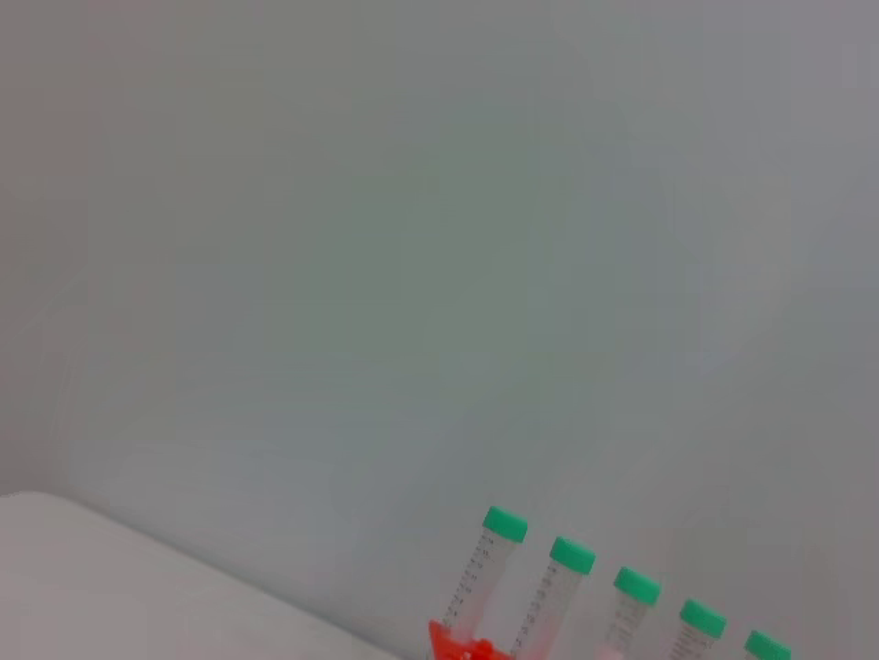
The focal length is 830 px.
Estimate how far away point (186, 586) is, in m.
0.456
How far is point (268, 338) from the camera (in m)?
0.489
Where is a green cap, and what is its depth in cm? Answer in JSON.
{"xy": [633, 583], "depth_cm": 34.3}
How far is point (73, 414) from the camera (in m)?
0.490
